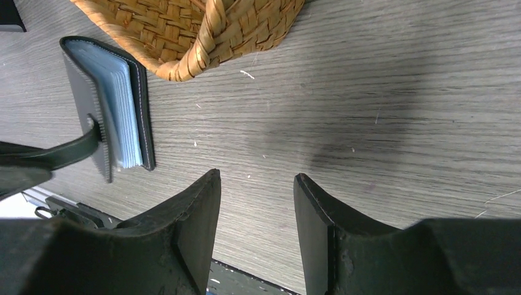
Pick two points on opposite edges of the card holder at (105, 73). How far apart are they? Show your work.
True span ≈ 10.6 cm
Opposite edges: (98, 41), (131, 166)
Span in the image = √((131 - 98)² + (166 - 41)²) = 129 px
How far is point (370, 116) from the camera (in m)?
0.12
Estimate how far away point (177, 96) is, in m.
0.19
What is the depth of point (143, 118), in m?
0.21
